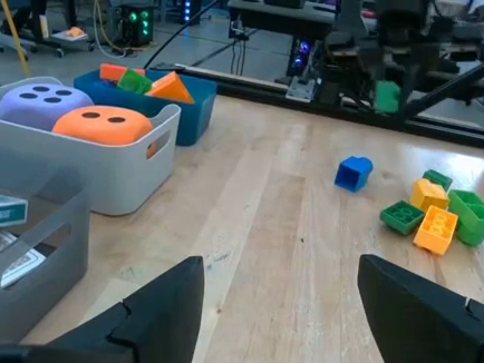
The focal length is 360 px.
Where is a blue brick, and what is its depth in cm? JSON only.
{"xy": [356, 166], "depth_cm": 47.2}
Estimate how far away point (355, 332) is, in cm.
29.3
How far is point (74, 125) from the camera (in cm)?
33.9
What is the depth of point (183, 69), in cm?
78.7
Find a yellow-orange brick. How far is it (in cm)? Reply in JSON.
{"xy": [427, 193], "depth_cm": 43.6}
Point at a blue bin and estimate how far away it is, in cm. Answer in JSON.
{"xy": [103, 90], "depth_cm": 48.3}
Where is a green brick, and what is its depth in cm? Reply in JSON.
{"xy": [400, 216], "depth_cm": 41.0}
